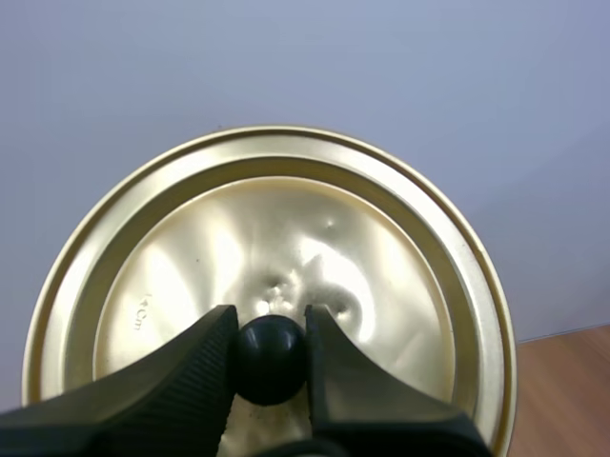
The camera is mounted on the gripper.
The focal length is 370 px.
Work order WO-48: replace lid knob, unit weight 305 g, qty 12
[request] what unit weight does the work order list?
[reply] The work order lists a unit weight of 305 g.
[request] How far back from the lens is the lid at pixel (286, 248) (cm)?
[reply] 15.0 cm
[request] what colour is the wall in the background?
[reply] Pale blue-grey
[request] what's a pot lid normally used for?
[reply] Covering a pot while cooking
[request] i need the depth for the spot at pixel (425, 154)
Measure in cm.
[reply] 32.1 cm
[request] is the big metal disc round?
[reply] Yes, it's round.
